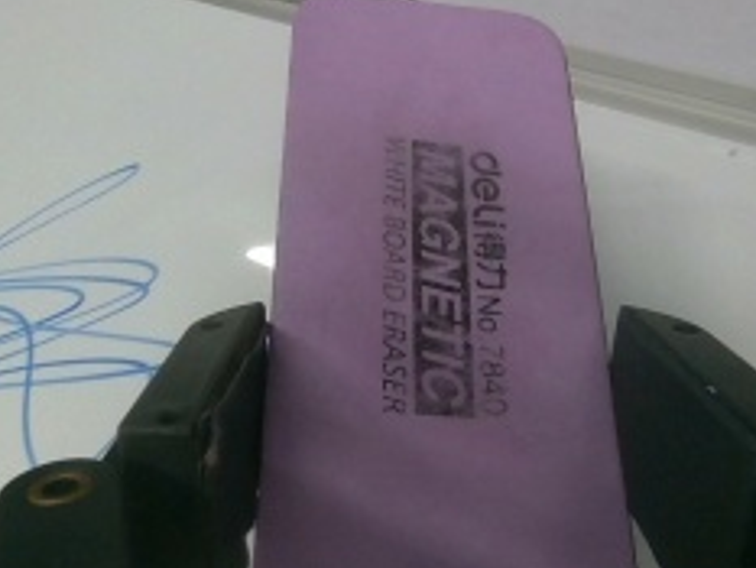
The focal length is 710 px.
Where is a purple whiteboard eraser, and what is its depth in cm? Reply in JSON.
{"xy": [442, 530], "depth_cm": 8.6}
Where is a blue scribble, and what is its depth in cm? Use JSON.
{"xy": [24, 316], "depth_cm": 20.4}
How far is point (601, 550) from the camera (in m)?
0.087
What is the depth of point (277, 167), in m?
0.211
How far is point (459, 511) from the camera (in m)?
0.087
